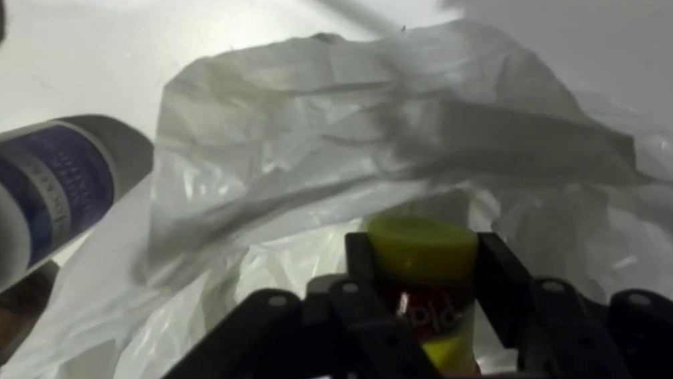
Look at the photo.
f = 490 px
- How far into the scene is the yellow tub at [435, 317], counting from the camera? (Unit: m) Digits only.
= 0.145
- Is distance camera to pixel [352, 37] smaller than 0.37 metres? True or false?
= True
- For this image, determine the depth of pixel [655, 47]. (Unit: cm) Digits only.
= 16.4
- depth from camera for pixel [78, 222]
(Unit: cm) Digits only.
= 17.1
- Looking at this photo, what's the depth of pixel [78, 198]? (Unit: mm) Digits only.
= 169
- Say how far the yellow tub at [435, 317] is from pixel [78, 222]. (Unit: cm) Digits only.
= 12.5
